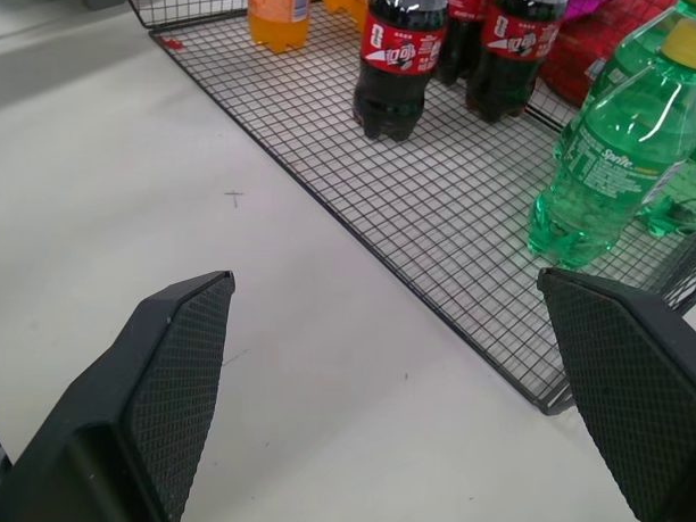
### Quick check: how far is the white table @ (x=295, y=349) from pixel (x=654, y=505)?
A) 206 mm
B) 366 mm
A

### How far from the camera would you say the white table @ (x=295, y=349) is?
A) 257 mm
B) 404 mm
C) 636 mm
A

### Quick one: depth of pixel (x=129, y=439)?
A) 23 mm
B) 36 mm
C) 58 mm
D) 92 mm
C

### Which of pixel (x=354, y=498) and pixel (x=597, y=221) is the camera farther from?
A) pixel (x=597, y=221)
B) pixel (x=354, y=498)
A

### the depth at pixel (x=356, y=480)?
A) 113 mm
B) 30 mm
C) 58 mm
D) 218 mm
D

